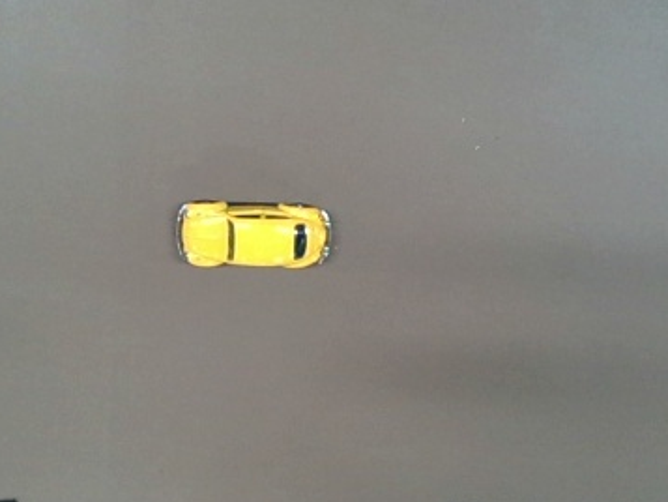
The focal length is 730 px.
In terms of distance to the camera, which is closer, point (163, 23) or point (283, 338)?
point (163, 23)

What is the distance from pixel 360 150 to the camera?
1.773ft

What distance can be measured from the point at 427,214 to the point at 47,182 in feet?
0.939

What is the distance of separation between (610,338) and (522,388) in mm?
79

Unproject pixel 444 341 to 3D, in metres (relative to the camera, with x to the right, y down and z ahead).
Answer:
(0.086, 0.072, 0.578)

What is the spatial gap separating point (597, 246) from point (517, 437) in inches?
6.58

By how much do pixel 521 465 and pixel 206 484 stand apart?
26.0 centimetres

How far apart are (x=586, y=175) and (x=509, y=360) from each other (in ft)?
0.509

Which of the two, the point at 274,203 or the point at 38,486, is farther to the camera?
the point at 38,486

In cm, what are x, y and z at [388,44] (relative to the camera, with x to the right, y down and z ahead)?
(3.8, -14.9, 52.5)

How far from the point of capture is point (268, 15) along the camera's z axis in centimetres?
51.4

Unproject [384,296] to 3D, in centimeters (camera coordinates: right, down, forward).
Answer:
(3.8, 3.6, 56.6)

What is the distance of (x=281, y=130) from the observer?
533 mm

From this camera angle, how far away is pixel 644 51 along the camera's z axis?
0.539 metres

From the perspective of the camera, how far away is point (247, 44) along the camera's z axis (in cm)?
51.7

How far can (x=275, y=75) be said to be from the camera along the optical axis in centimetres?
52.4

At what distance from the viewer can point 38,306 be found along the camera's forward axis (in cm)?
54.8

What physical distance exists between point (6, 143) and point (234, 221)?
7.17 inches

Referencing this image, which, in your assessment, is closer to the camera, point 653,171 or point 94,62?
point 94,62

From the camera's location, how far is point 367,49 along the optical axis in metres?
0.525

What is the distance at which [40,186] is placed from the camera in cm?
52.8
